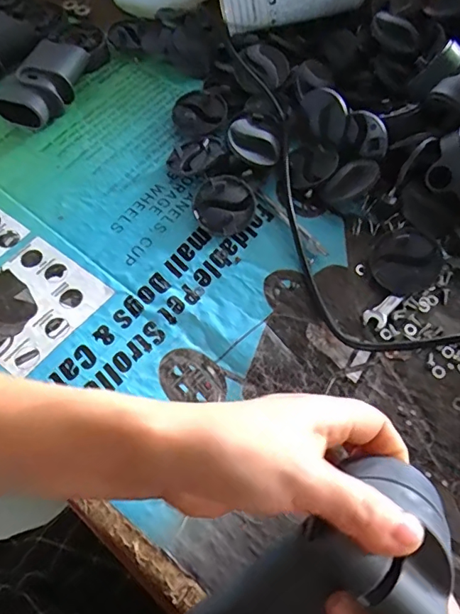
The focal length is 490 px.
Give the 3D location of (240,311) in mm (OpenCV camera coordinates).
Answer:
(9, 4, 410)

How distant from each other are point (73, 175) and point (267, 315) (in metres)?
0.245

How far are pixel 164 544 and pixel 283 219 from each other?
0.945ft

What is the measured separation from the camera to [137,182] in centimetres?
48.1

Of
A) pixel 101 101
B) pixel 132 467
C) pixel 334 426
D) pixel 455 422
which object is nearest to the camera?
pixel 132 467

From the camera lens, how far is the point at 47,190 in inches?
18.72

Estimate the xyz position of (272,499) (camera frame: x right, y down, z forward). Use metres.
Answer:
(0.017, 0.078, 0.197)

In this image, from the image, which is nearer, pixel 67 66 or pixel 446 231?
pixel 446 231

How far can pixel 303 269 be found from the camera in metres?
0.425

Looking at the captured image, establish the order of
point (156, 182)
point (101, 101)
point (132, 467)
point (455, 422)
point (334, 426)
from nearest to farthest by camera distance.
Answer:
point (132, 467), point (334, 426), point (455, 422), point (156, 182), point (101, 101)

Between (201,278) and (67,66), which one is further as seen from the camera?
(67,66)

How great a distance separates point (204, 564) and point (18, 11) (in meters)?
0.627

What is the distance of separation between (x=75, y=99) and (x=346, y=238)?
13.04 inches

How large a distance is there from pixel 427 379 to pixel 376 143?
0.222 metres

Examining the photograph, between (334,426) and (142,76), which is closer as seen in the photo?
(334,426)

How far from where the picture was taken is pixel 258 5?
52.7 cm

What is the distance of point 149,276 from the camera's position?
42.9cm

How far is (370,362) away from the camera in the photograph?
1.276ft

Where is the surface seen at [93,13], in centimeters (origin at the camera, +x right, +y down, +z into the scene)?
(-17.4, -37.5, 62.2)

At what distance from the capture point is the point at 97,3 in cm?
63.3

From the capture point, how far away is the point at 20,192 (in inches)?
18.82

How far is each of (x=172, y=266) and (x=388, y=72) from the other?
0.316 m

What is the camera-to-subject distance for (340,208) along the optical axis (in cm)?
45.1
